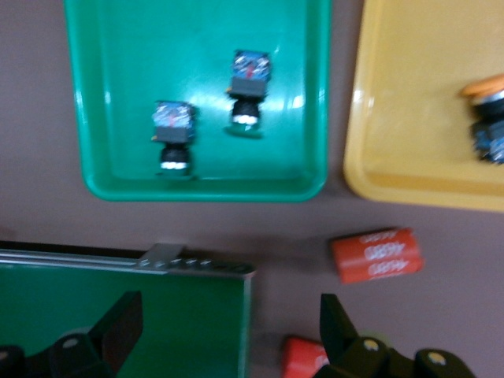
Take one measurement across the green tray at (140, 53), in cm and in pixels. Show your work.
Actual size ≈ 25.0 cm
Opposite edges: (75, 100), (327, 100)
Size in pixels = 327 - 75 = 252 px
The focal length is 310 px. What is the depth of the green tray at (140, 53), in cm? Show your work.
Distance = focal length × actual size / size in pixels = 310 × 25.0 / 252 = 30.8 cm
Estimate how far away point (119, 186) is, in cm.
32.9
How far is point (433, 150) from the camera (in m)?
0.312
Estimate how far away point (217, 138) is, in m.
0.327
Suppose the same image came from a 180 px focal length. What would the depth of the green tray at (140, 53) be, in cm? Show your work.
Distance = focal length × actual size / size in pixels = 180 × 25.0 / 252 = 17.9 cm
